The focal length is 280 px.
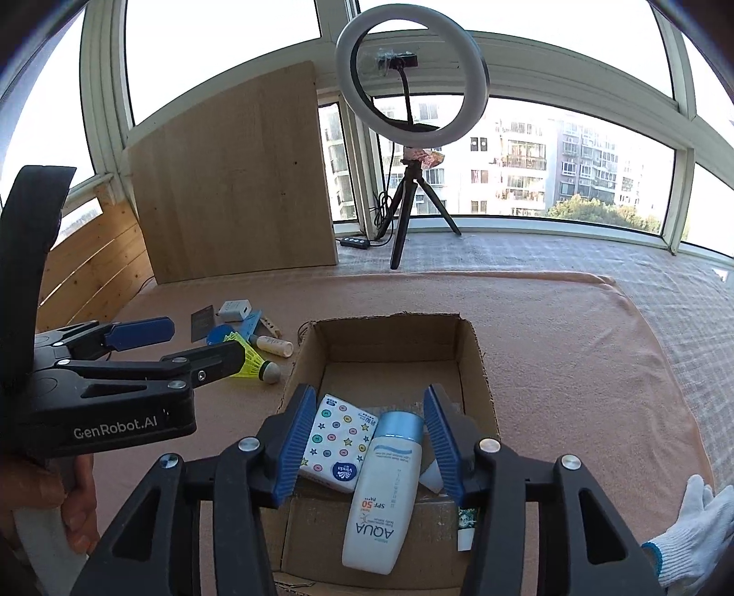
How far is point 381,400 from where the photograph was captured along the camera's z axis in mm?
286

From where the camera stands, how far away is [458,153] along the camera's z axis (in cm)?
52.5

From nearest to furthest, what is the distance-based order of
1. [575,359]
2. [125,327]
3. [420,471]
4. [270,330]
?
[125,327] < [420,471] < [575,359] < [270,330]

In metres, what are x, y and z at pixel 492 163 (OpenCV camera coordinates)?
(0.278, -0.347, 0.524)

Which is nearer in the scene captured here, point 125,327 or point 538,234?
point 125,327

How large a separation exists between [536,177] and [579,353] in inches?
17.90

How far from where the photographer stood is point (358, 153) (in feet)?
1.582

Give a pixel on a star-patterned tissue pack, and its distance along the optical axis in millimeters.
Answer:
[337, 440], 218 millimeters

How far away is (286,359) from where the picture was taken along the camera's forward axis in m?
0.356

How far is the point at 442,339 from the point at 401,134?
33.8cm

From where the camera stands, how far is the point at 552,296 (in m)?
0.375

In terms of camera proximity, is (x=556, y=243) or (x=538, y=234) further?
(x=538, y=234)

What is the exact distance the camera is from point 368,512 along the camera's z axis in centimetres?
17.0

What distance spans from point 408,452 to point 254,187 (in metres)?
0.519

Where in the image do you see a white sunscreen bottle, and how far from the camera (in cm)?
(383, 495), 18.0 cm

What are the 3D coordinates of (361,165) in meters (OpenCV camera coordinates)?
(-0.013, -0.299, 0.500)

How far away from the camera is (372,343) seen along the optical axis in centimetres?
31.3

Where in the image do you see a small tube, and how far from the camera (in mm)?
[468, 527], 160 mm

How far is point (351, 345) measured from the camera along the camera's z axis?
12.51 inches

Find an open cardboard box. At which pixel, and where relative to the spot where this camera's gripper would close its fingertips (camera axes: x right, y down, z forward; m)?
(473, 362), offset (0.097, 0.006, 0.121)

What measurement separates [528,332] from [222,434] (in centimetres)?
40.0
